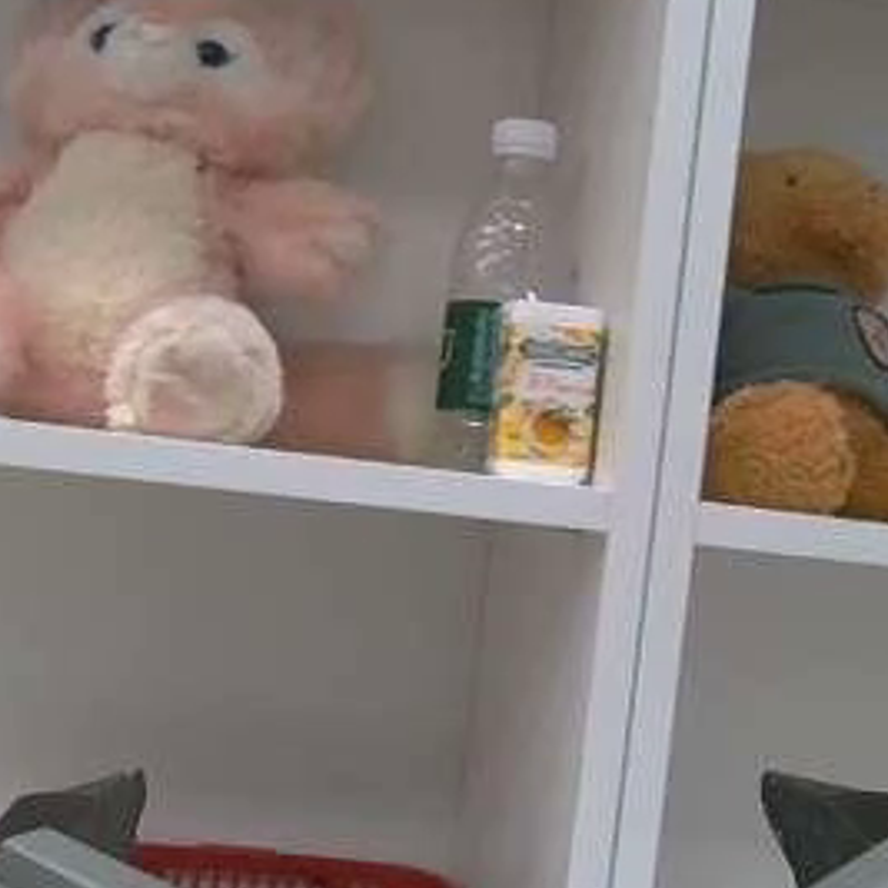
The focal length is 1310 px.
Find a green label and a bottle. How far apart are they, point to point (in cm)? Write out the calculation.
Green label: at (470, 320), depth ≈ 63.2 cm
Bottle: at (500, 257), depth ≈ 63.7 cm
Difference across the image ≈ 3.5 cm
Depth difference = 63.7 - 63.2 = 0.5 cm
Distance = sqrt(difference across the image^2 + depth difference^2) = sqrt(3.5^2 + 0.5^2) = 3.5 cm
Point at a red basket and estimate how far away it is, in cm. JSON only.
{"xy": [264, 879], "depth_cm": 75.6}
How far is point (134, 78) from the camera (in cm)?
63.6
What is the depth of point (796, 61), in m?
0.801
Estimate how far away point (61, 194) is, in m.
0.633
